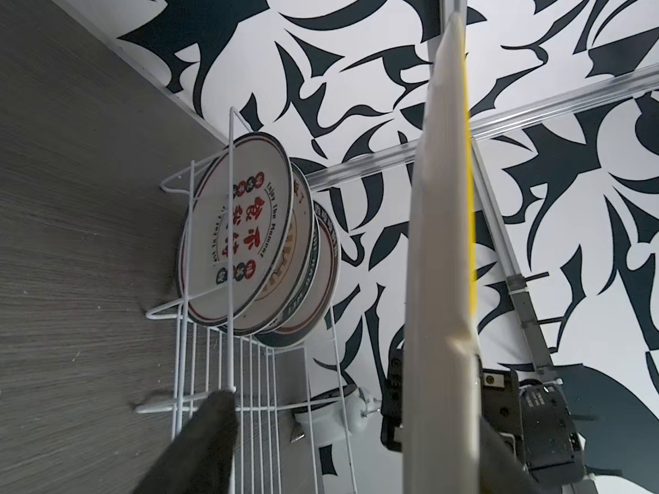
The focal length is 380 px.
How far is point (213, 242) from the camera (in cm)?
44.4
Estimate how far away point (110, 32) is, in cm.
47.5
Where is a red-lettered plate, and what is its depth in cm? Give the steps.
Location: (250, 229)
Edges: (209, 324), (264, 134)
Size in the image = √((264 − 209)² + (324 − 134)²) = 198 px
True size ≈ 19.9 cm
Depth = focal length × true size ÷ size in the image = 380 × 19.9 ÷ 198 = 38.2 cm
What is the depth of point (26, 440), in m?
0.26
